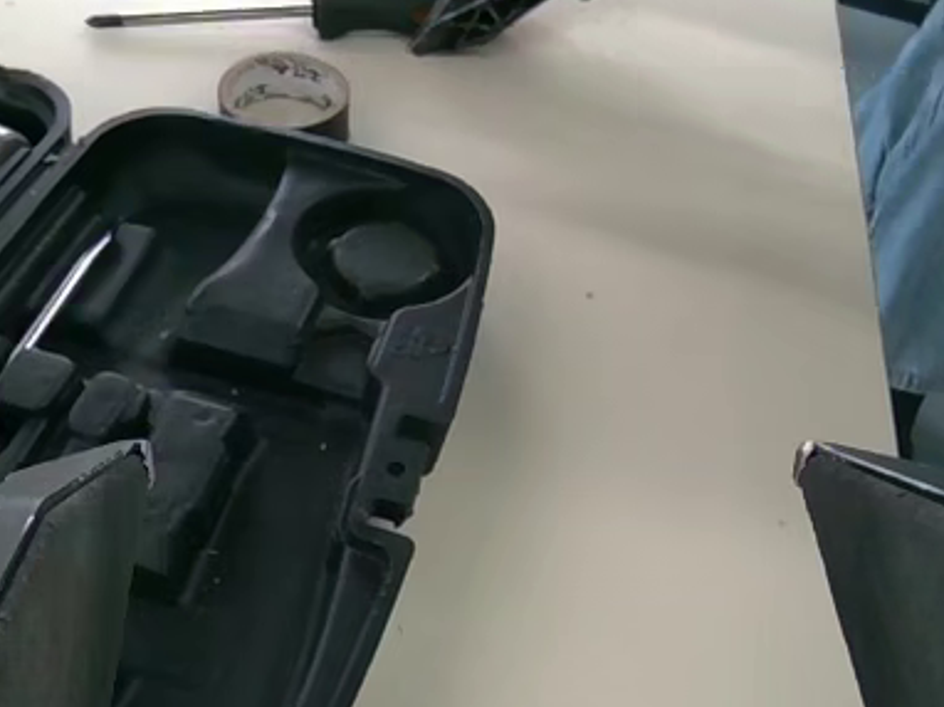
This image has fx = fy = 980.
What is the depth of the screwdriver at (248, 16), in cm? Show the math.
Physical size ≈ 14.6 cm
Opposite edges: (97, 28), (435, 3)
Size in pixels = √((435 - 97)² + (28 - 3)²) = 339 px
Depth = focal length × physical size / size in pixels = 980 × 14.6 / 339 = 42.2 cm
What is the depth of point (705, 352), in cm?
31.3
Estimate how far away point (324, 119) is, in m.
0.364
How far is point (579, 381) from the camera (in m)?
0.302
